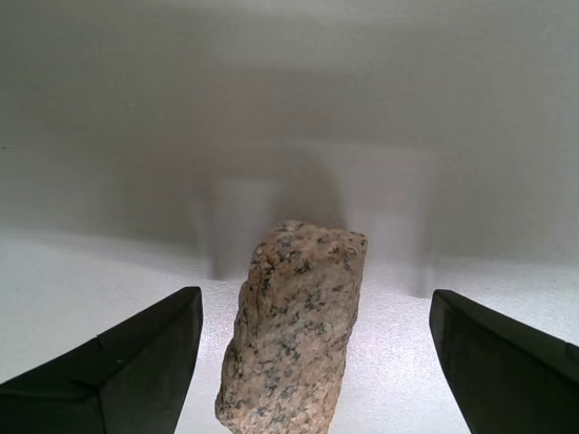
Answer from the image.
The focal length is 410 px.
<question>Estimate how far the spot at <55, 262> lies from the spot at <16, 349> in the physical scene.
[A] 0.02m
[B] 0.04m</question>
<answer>[B] 0.04m</answer>
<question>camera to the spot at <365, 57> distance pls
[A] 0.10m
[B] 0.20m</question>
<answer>[A] 0.10m</answer>
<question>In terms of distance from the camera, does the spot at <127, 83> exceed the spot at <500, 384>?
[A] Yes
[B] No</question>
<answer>[A] Yes</answer>
